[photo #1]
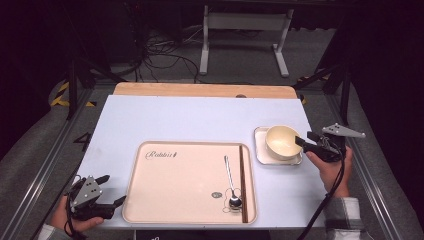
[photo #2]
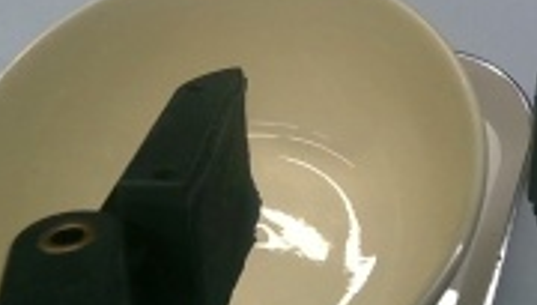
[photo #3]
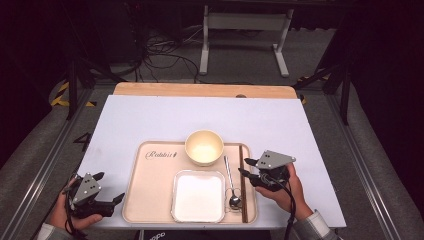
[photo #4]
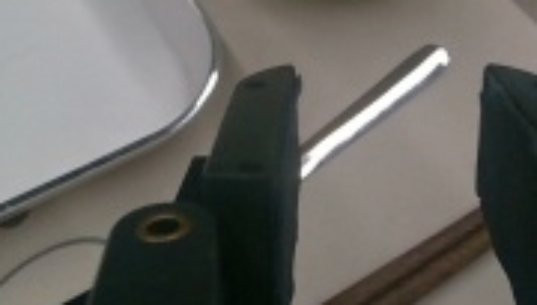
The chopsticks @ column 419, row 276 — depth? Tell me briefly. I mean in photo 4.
0.168m or so.
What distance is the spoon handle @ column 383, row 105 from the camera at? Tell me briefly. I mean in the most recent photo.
It's roughly 0.197m from the lens.
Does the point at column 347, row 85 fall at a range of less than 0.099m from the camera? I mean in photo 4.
Nope.
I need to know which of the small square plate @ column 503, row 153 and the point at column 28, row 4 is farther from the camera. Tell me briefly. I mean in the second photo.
The point at column 28, row 4, I'd say.
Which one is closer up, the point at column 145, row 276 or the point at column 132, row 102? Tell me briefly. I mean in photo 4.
The point at column 145, row 276 is nearer the lens.
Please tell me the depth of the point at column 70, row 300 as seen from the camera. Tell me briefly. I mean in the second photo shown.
Roughly 0.062m from the viewpoint.
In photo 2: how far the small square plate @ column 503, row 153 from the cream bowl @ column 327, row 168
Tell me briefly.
Just about 0.061m.
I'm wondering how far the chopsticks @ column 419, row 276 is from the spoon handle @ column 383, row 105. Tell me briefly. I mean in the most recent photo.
0.055m or so.
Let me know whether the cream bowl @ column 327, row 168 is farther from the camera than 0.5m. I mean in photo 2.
Nope.
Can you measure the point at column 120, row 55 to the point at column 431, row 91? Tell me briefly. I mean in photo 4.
That's roughly 0.097m.
